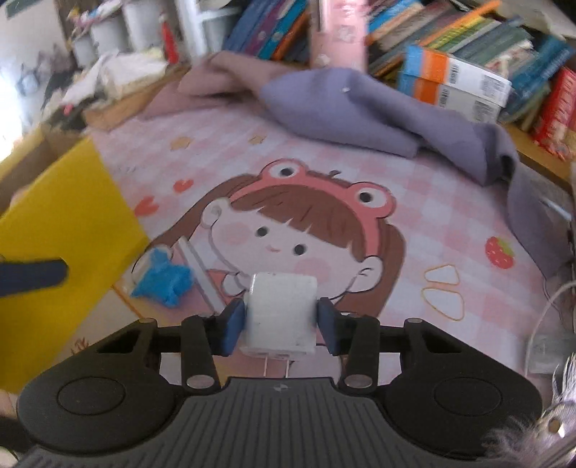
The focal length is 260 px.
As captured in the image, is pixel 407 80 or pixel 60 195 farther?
pixel 407 80

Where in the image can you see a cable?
[532, 336]

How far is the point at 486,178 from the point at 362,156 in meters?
0.152

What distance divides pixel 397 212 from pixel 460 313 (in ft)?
0.352

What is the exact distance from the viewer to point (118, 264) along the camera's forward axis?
0.665 feet

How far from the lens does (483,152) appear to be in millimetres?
219

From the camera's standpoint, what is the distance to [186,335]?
80 mm

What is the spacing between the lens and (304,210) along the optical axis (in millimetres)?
237

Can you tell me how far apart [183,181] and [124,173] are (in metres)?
0.109

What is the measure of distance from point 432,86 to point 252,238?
0.299m

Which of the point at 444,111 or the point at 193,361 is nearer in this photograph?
the point at 193,361

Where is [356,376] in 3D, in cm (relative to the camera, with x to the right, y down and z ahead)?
(1.9, 3.4, 5.8)

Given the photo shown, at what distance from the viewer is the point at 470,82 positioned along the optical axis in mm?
226

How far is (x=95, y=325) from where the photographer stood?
17.9 centimetres

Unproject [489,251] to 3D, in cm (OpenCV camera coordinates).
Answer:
(19.1, 1.1, 18.8)

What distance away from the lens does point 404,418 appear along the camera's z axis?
0.133 ft

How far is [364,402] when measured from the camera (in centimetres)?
4.7

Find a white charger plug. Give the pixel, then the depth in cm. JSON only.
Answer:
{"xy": [281, 313], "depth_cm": 13.5}
